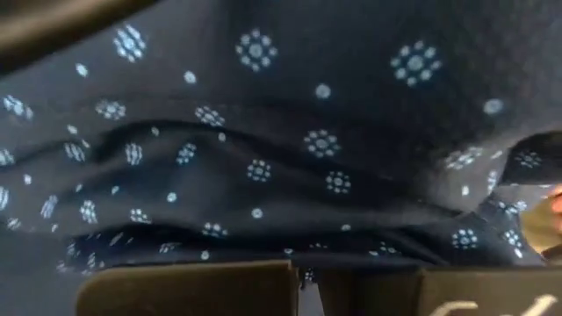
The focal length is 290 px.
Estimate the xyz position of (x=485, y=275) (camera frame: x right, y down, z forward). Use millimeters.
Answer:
(26, 14, 36)

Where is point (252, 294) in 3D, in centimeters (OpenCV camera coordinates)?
(-0.4, 1.7, 3.6)

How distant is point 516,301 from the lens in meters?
0.037

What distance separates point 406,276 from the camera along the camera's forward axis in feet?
0.130

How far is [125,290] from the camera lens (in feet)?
0.116

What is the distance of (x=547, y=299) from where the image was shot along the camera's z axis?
0.037 meters

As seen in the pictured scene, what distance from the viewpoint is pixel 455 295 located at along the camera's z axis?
1.43 inches

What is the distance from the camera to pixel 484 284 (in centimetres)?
3.6

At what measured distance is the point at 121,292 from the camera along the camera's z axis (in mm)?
35

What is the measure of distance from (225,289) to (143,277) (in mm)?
10

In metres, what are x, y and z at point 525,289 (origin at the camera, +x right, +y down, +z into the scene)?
(0.031, 0.017, 0.036)

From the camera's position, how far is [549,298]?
3.7 centimetres

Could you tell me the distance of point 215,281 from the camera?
0.116 feet
